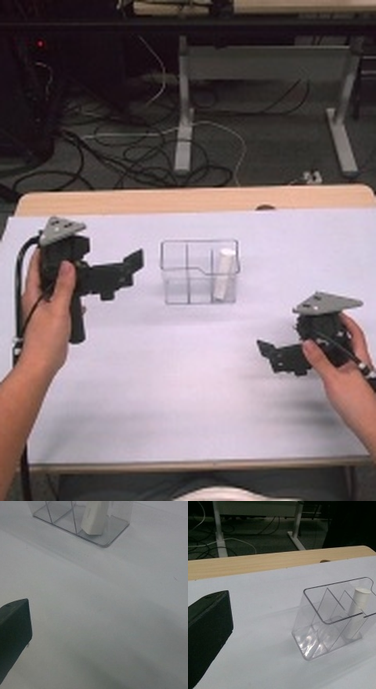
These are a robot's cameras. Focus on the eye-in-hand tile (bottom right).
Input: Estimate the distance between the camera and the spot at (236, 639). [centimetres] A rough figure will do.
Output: approximately 28 centimetres
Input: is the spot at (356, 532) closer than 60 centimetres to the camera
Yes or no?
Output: no
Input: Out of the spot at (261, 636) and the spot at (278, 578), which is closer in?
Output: the spot at (261, 636)
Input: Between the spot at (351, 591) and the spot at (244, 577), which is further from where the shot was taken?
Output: the spot at (244, 577)
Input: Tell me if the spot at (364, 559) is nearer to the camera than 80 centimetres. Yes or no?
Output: yes
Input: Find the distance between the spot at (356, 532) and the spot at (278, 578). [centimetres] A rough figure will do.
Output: approximately 112 centimetres
